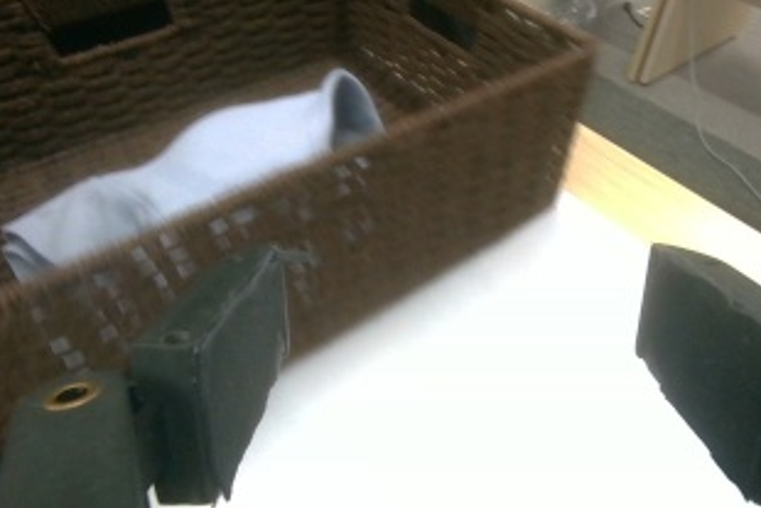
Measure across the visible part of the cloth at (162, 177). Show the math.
Actual size ≈ 22.7 cm
Edge pixels: (2, 245), (367, 93)
Size in pixels = √((367 − 2)² + (245 − 93)²) = 395 px
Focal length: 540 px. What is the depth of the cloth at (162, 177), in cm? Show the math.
Depth = focal length × actual size ÷ size in pixels = 540 × 22.7 ÷ 395 = 31.0 cm
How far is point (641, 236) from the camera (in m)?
0.36
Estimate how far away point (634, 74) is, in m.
1.69
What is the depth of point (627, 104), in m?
1.65
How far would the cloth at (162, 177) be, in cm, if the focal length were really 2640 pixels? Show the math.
Depth = focal length × actual size ÷ size in pixels = 2640 × 22.7 ÷ 395 = 151.7 cm
